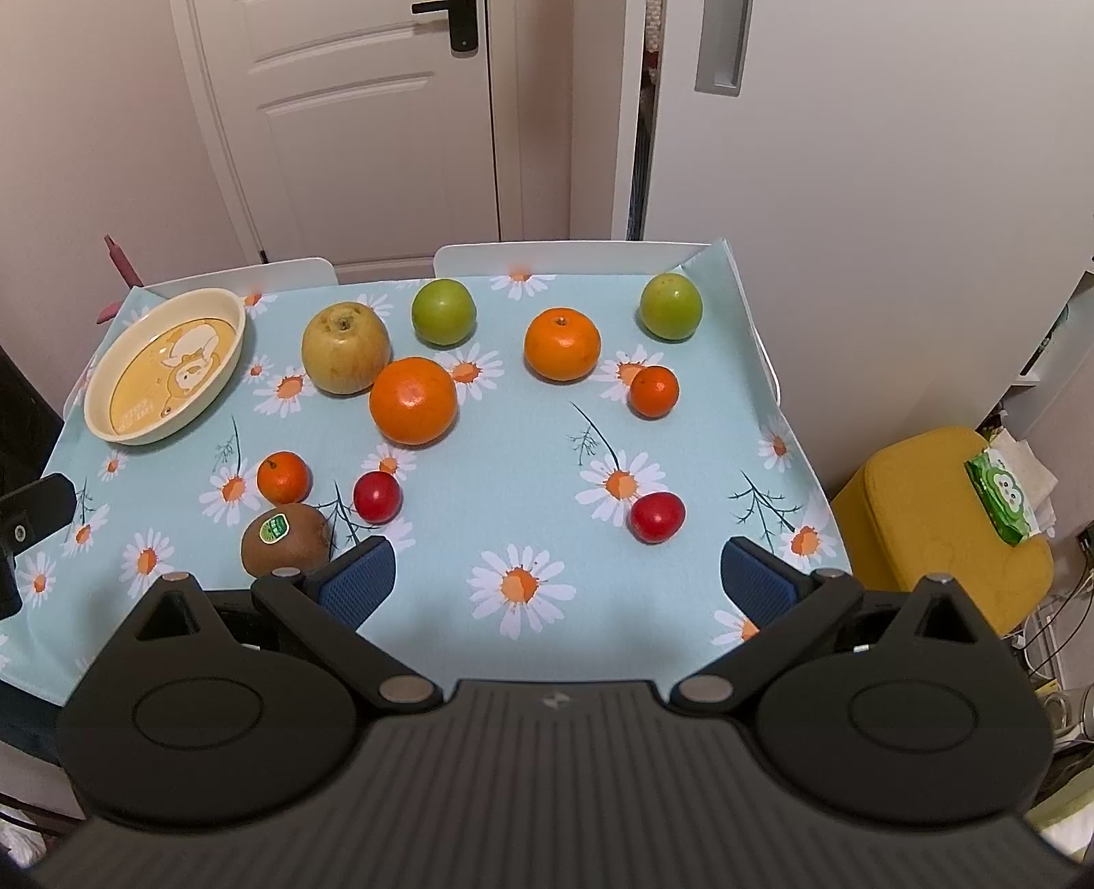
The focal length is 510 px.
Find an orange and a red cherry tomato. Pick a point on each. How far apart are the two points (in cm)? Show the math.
Orange: at (411, 399), depth ≈ 32.6 cm
Red cherry tomato: at (377, 495), depth ≈ 30.2 cm
Gap across the image ≈ 6.2 cm
Depth gap = 32.6 - 30.2 = 2.4 cm
Distance = √(gap across the image² + depth gap²) = √(6.2² + 2.4²) = 6.6 cm
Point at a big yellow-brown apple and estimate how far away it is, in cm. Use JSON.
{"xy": [347, 347], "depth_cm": 35.0}
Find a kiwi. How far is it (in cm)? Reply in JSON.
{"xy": [290, 535], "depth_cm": 26.8}
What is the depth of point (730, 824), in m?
0.034
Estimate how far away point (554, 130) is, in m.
1.136
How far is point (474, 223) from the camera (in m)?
1.352
